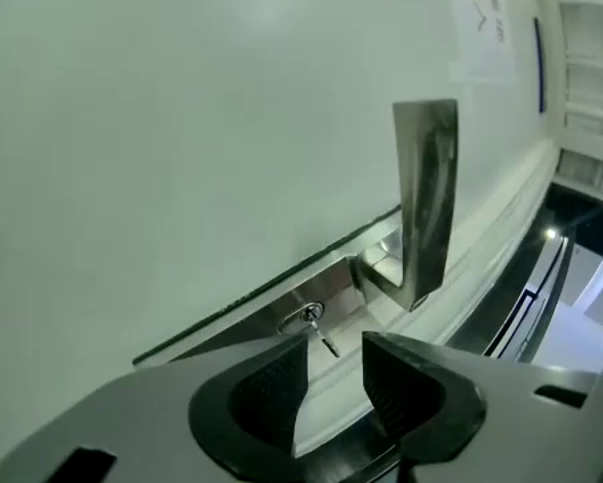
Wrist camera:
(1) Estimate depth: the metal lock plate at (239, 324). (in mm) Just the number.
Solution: 124
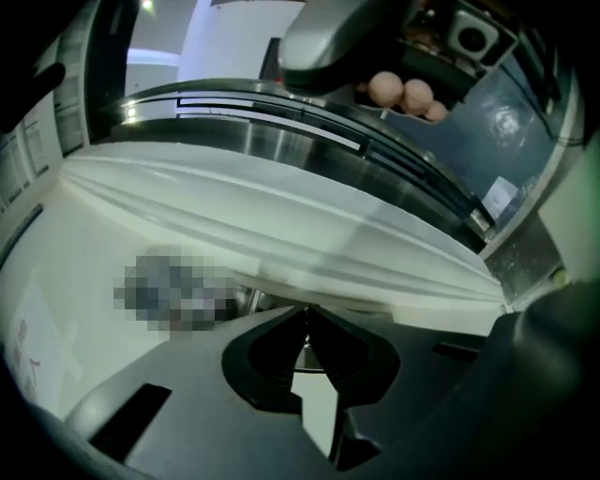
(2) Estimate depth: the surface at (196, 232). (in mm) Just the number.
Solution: 132
